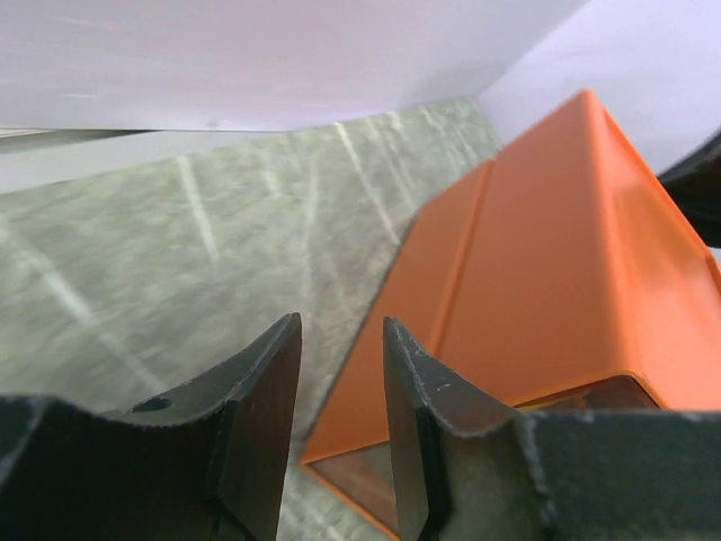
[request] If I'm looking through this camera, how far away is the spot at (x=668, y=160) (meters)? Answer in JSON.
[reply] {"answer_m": 0.538}
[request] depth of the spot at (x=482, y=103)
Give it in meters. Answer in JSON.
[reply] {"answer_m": 0.624}
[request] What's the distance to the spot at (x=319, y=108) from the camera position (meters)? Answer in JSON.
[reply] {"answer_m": 0.331}
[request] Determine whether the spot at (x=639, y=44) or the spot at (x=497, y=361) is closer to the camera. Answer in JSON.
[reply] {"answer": "spot at (x=497, y=361)"}
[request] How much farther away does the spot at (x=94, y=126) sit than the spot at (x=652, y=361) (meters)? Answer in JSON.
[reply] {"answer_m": 0.100}
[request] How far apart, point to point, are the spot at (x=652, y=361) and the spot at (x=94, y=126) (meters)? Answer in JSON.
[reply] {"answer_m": 0.246}
